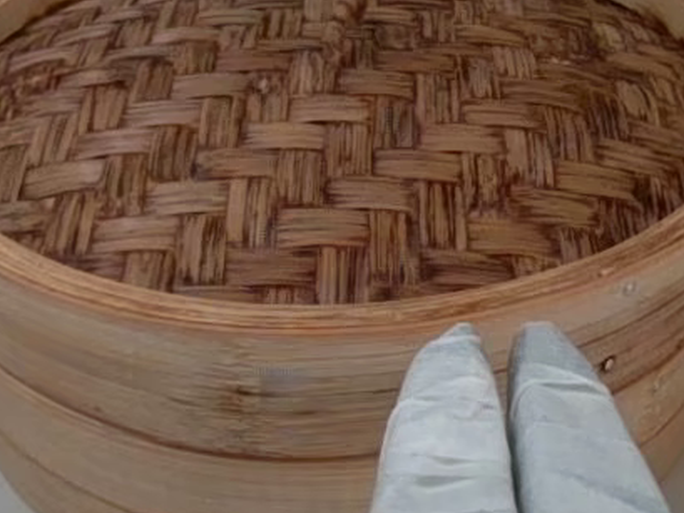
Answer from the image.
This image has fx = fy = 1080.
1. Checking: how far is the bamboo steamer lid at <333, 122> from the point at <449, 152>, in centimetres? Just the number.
3.9
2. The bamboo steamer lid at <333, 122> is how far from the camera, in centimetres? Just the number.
35.2
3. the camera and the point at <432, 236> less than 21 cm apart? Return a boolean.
false
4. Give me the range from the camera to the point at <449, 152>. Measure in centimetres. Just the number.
33.9
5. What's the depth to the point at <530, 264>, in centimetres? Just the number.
30.2
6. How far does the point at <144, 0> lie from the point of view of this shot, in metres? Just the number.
0.429
